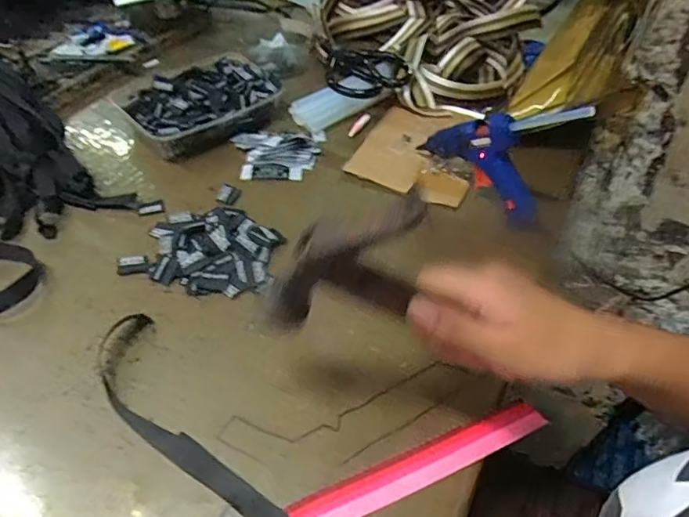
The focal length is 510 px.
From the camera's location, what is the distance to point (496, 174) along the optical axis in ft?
1.604

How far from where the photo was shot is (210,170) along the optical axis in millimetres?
542

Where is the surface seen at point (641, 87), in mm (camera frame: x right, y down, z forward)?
(291, -167, 496)

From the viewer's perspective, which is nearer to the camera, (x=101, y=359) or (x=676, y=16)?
(x=101, y=359)

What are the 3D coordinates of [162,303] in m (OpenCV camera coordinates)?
(-0.150, 0.037, 0.418)

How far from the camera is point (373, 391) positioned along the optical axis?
38.3 centimetres

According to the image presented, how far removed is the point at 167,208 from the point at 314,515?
1.059 ft

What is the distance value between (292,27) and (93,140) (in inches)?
13.62

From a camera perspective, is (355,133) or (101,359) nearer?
(101,359)

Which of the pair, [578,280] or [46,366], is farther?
[578,280]

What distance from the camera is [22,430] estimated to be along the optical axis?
0.345 meters

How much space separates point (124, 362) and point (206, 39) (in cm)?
53.4

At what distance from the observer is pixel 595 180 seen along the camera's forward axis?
0.624 metres

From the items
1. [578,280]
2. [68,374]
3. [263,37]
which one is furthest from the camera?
[263,37]

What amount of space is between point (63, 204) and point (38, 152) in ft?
0.198

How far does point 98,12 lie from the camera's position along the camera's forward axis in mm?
786

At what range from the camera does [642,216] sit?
55.6 centimetres

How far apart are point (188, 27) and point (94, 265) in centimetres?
44.4

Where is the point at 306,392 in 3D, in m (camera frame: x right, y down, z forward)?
(-0.028, 0.098, 0.374)

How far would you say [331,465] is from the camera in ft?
1.106

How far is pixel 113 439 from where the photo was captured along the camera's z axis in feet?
1.127

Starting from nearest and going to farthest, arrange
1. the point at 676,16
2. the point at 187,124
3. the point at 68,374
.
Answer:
the point at 68,374
the point at 676,16
the point at 187,124

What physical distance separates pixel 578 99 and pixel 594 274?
22.3 cm
